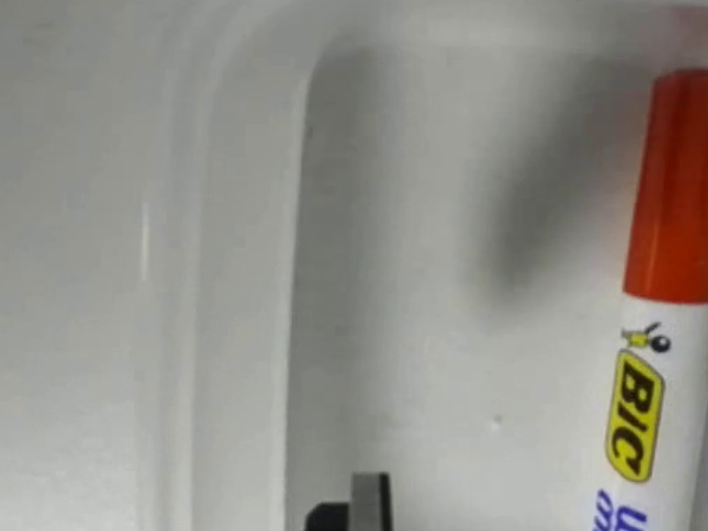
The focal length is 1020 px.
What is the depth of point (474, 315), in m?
0.196
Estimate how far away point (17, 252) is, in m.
0.197
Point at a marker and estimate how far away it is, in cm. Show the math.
Location: (643, 452)
Endpoints: (600, 398), (705, 414)
Size in the image = √((705 - 600)² + (414 - 398)²) = 106 px
Actual size ≈ 1.9 cm
Distance from the camera = focal length × actual size / size in the image = 1020 × 1.9 / 106 = 18.3 cm
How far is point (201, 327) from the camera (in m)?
0.200
